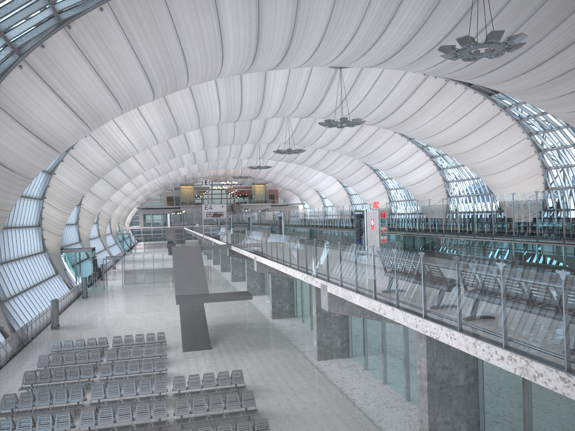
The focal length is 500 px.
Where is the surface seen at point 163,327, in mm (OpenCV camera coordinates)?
(-7669, 6939, 30843)

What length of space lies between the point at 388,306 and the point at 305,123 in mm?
55832

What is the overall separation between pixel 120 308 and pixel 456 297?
34723mm

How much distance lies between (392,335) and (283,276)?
588 centimetres

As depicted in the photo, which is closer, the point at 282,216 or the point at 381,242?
the point at 381,242

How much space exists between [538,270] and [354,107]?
147 feet

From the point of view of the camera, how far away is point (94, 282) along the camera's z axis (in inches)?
1908

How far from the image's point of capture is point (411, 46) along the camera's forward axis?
31142mm

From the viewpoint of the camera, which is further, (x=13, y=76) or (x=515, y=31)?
(x=515, y=31)

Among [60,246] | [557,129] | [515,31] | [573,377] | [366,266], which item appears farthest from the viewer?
[60,246]

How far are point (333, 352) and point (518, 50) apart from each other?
22.4m

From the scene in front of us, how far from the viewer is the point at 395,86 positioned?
45.6 metres

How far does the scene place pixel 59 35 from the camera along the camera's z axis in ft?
71.1

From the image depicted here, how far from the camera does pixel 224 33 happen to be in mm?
25823

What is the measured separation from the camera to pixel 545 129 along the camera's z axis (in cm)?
4747

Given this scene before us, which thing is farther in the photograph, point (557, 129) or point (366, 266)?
point (557, 129)

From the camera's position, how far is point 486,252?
13888mm

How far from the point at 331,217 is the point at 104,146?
2184 centimetres

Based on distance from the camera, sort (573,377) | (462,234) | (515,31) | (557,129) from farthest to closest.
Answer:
(557,129) > (515,31) > (462,234) > (573,377)

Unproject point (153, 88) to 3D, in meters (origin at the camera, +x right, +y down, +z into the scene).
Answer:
(-7.53, -7.09, 27.88)

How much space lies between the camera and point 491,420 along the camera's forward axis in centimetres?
1334

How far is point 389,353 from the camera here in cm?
1929

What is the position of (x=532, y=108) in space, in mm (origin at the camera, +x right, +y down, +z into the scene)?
(22247, -9760, 45197)
